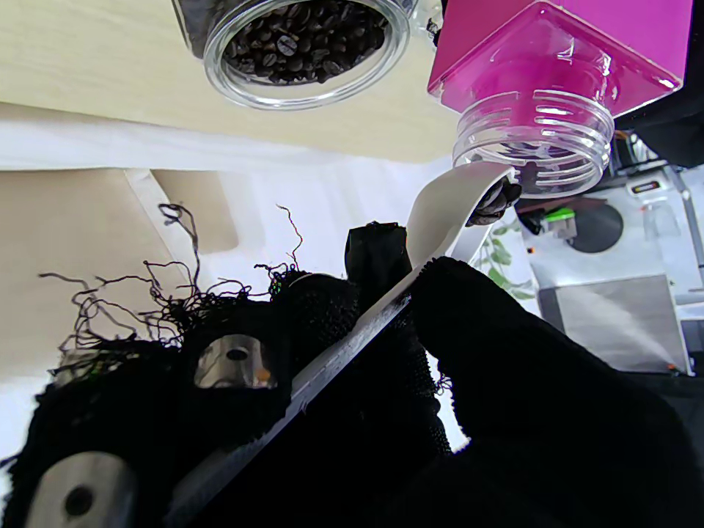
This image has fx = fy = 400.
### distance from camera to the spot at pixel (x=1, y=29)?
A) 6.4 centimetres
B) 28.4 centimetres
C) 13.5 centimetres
B) 28.4 centimetres

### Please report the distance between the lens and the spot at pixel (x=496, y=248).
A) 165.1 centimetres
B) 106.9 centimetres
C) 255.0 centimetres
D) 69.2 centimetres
B) 106.9 centimetres

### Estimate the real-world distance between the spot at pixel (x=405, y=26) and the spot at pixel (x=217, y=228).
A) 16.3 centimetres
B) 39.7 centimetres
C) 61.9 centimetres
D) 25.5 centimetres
B) 39.7 centimetres

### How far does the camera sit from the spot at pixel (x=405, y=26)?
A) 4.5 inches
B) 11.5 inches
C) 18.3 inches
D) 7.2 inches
D) 7.2 inches

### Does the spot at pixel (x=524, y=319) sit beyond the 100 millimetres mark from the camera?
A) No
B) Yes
A) No

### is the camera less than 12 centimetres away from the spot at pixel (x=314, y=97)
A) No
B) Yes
A) No

